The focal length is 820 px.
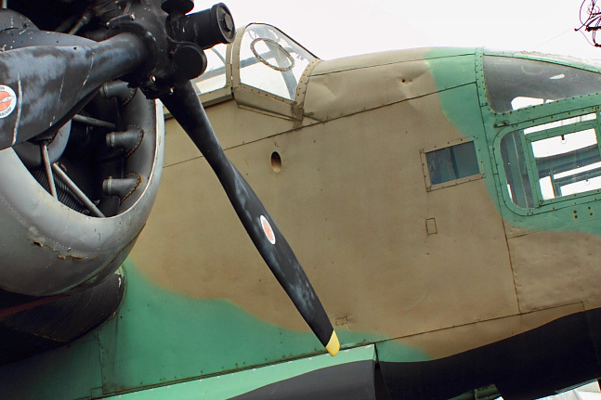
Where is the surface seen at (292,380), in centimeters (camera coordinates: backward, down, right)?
(-424, 95, -4)

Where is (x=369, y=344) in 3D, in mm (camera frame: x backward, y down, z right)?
(-4318, 769, 363)

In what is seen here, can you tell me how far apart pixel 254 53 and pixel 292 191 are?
0.87m

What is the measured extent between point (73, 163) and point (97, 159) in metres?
0.12

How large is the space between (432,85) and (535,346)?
4.82 ft

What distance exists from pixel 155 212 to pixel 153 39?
1.72 meters

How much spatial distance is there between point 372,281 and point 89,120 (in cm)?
170

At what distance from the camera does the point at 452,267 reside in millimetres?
4263

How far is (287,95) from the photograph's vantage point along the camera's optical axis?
4703 millimetres

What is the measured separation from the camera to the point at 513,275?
416 cm

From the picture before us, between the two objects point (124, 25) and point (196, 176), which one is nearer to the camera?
point (124, 25)

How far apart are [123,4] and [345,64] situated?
1583mm

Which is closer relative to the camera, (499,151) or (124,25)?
(124,25)

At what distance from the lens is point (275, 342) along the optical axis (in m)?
4.47

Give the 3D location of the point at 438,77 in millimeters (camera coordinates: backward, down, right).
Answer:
(-4482, -659, 743)

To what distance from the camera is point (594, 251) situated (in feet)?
13.3

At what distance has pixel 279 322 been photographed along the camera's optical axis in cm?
450

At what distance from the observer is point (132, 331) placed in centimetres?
469

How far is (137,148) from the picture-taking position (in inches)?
159

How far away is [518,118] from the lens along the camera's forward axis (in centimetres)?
426

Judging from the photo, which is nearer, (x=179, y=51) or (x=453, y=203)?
(x=179, y=51)
